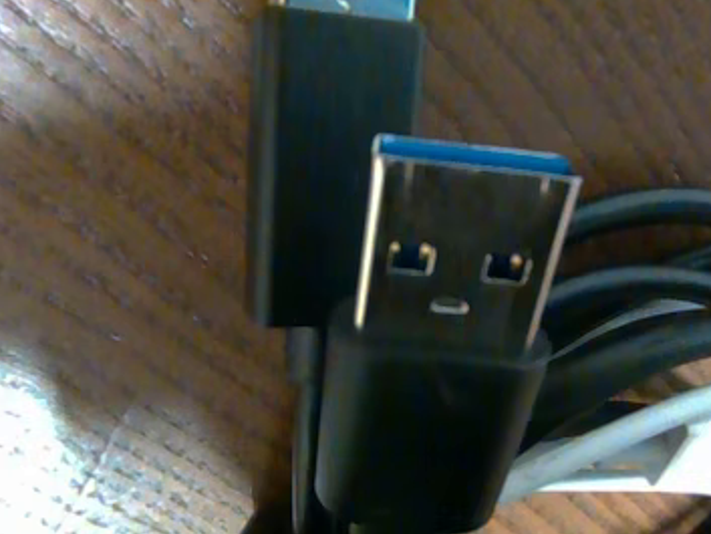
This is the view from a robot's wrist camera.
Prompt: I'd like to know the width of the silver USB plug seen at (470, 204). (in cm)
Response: 1.6

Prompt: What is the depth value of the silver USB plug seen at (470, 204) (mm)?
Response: 52

